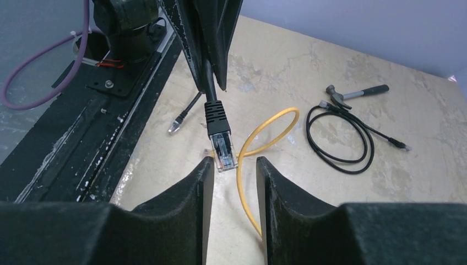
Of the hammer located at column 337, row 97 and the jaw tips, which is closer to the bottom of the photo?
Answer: The jaw tips.
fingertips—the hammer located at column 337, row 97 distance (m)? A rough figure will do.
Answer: 0.42 metres.
